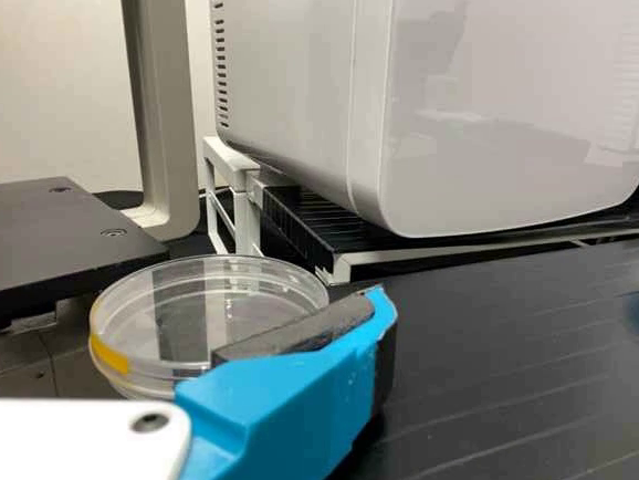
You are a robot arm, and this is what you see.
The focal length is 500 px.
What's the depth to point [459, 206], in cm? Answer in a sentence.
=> Looking through the camera, point [459, 206] is about 30.8 cm away.
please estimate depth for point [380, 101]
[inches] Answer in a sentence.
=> Looking through the camera, point [380, 101] is about 10.4 in away.
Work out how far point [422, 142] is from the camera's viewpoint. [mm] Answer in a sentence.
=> The range from the camera to point [422, 142] is 280 mm.
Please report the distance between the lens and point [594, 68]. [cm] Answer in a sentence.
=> The camera is separated from point [594, 68] by 32.4 cm.
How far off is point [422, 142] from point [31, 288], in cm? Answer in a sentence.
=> Point [31, 288] and point [422, 142] are 20.5 cm apart.
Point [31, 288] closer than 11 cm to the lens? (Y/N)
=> N
